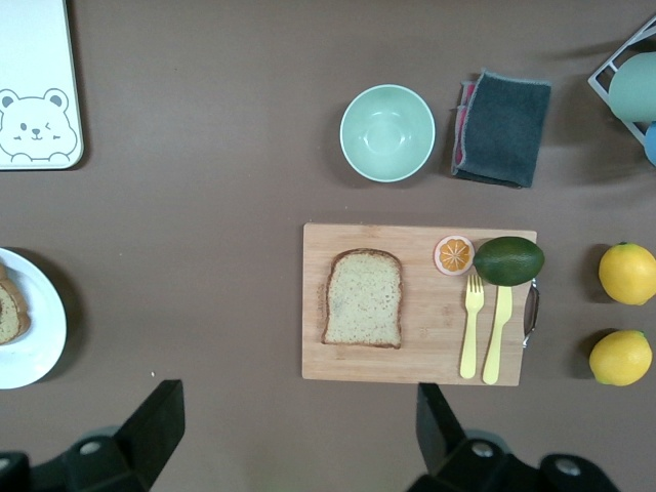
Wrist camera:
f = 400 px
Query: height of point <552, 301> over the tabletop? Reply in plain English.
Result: It's 0 mm up.
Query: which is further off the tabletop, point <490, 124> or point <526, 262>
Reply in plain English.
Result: Point <526, 262> is higher.
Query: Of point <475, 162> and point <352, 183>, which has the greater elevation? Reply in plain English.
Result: Point <475, 162> is higher.
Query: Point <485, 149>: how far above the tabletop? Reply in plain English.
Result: Its height is 27 mm.
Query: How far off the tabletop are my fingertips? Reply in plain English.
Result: I'd estimate 427 mm.
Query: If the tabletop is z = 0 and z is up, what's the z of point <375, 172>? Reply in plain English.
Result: Its height is 35 mm.
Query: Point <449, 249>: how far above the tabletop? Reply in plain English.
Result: Its height is 18 mm.
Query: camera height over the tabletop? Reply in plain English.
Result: The camera is at 578 mm.
